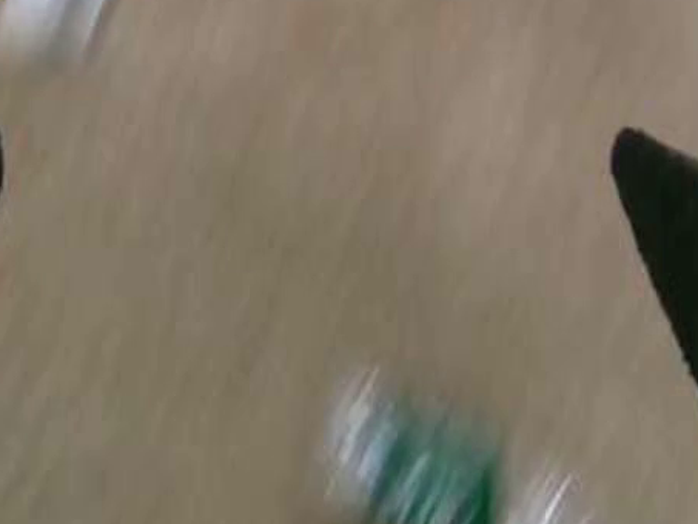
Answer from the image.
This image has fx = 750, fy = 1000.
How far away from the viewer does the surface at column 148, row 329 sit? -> ~43.9 cm.
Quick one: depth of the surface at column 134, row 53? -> ~49.2 cm.
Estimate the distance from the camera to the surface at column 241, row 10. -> ~50.3 cm.
